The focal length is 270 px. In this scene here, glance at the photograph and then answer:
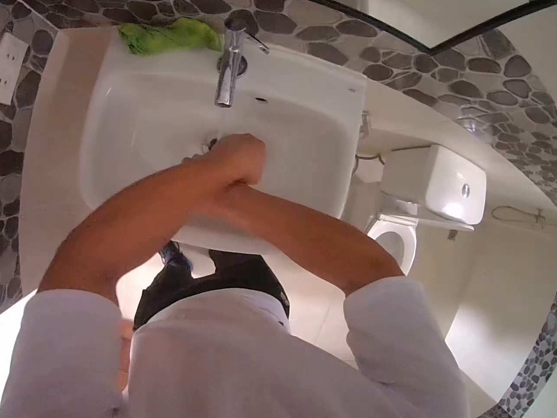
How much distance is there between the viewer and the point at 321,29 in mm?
326

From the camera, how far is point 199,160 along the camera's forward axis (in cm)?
34.1

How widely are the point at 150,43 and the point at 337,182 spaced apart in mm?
415

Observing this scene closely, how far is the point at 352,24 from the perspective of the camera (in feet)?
0.961

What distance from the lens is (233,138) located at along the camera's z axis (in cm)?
38.7

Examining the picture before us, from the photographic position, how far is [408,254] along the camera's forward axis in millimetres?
1150

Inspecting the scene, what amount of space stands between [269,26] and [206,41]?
0.367ft

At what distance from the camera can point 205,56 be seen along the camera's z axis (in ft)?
1.311

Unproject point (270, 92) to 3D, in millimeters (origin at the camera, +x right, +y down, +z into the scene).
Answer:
(-8, -207, 448)

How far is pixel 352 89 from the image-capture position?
1.458 feet

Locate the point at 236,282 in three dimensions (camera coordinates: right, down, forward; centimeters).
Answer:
(-10.7, 19.4, 67.7)

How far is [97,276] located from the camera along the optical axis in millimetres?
217

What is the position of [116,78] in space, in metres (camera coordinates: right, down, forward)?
(-0.277, -0.233, 0.364)

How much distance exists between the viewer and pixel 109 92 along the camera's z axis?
365mm
